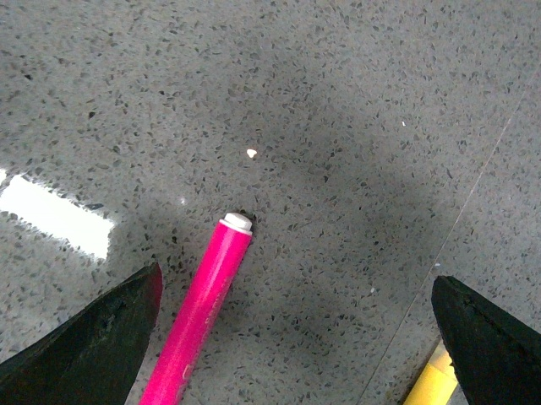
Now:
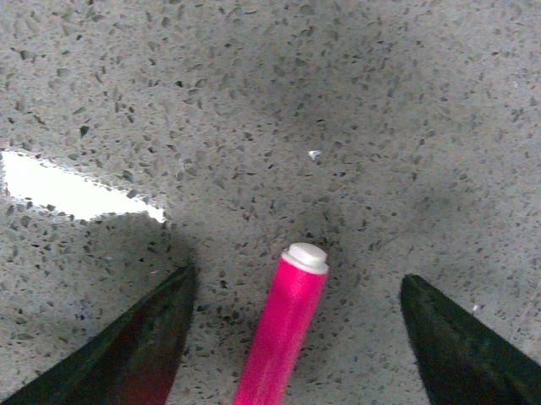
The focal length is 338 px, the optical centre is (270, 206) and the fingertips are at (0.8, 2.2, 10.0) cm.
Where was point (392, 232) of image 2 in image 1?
[307, 218]
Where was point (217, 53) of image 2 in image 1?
[190, 76]
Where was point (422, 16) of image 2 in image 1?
[335, 70]
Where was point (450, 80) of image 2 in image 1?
[355, 114]
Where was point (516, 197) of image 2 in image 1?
[405, 206]
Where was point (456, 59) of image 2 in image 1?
[359, 100]
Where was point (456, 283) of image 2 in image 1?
[356, 266]
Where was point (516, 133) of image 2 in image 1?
[404, 158]
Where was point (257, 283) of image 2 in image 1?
[199, 242]
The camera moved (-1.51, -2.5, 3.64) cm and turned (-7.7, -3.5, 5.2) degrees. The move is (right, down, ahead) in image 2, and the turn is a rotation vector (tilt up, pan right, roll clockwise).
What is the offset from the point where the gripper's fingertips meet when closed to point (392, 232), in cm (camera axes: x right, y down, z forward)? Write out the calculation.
Same point in image 1: (307, 218)
Lens distortion: small
Without the rotation = (307, 218) rotated by (7.7, 3.5, -5.2) degrees = (327, 168)
Disparity in x = 327 - 392 = -65 px
Pixels from centre = 327 - 270 = 57 px
Depth = (focal length × move right - pixels from centre × move ahead) / disparity = (338 × (-1.51) - 57 × 3.64) / (-65) = (-510.38 - 207.48) / (-65) = -717.86 / (-65) = 11.0 cm
Right of the camera = (x - centre x) × depth / focal length = (392 - 270) × 11.0 / 338 = 4.0 cm
Down from the camera = (y - centre y) × depth / focal length = (232 - 206) × 11.0 / 338 = 0.8 cm
Offset = (right, down, depth) - fingertips = (4.0, 0.8, 11.0) - (0.8, 2.2, 10.0) = (3.2, -1.4, 1.0) cm
Between the fingers? no
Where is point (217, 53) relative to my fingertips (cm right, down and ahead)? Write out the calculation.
Same point in image 1: (190, 76)
Lens distortion: small
Without the rotation = (190, 76) rotated by (7.7, 3.5, -5.2) degrees = (193, 31)
Disparity in x = 193 - 217 = -24 px
Pixels from centre = 193 - 270 = -77 px
Depth = (focal length × move right - pixels from centre × move ahead) / disparity = (338 × (-1.51) - (-77) × 3.64) / (-24) = (-510.38 - (-280.28)) / (-24) = -230.1 / (-24) = 9.6 cm
Right of the camera = (x - centre x) × depth / focal length = (217 - 270) × 9.6 / 338 = -1.5 cm
Down from the camera = (y - centre y) × depth / focal length = (53 - 206) × 9.6 / 338 = -4.3 cm
Offset = (right, down, depth) - fingertips = (-1.5, -4.3, 9.6) - (0.8, 2.2, 10.0) = (-2.3, -6.5, -0.4) cm
Between the fingers? no
